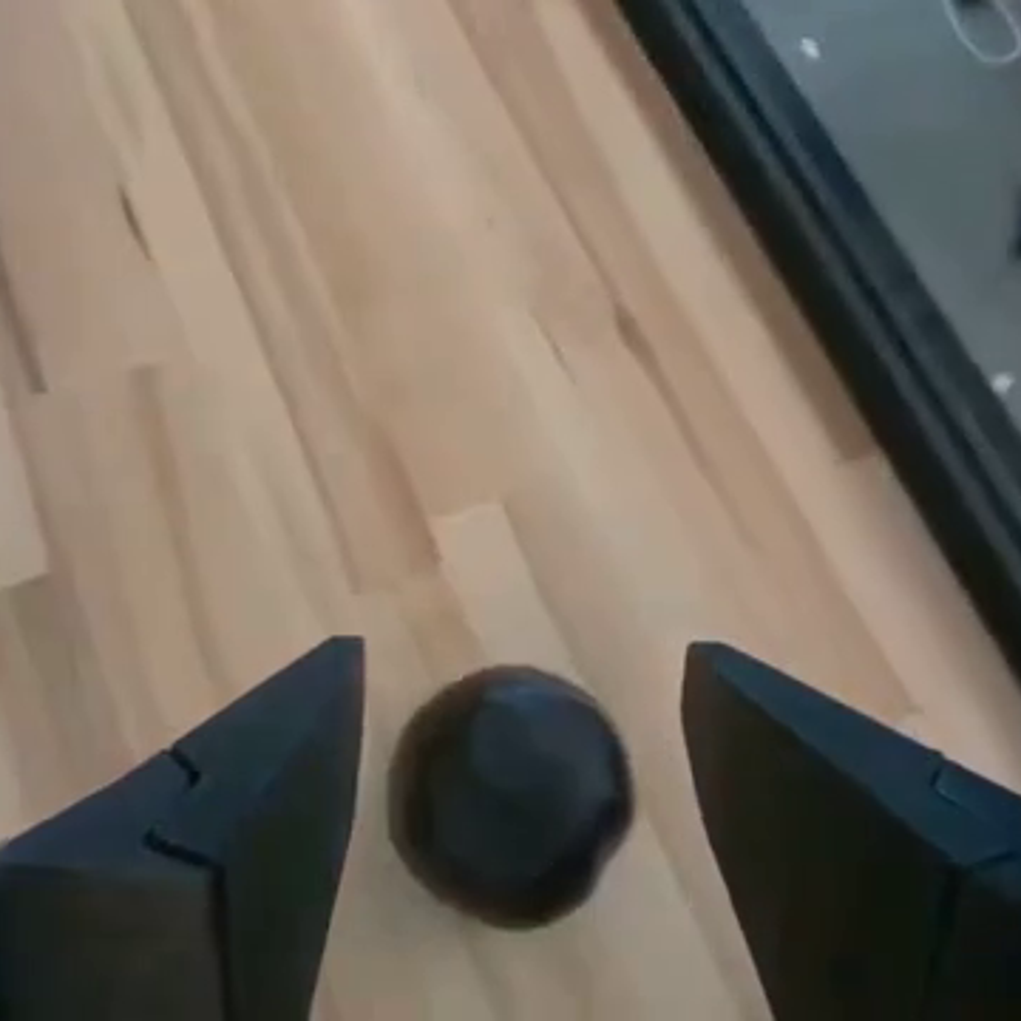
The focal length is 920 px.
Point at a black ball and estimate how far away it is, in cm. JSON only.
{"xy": [511, 795], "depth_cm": 19.1}
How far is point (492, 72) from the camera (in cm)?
33.0
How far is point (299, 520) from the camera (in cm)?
25.2
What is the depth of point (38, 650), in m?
0.23
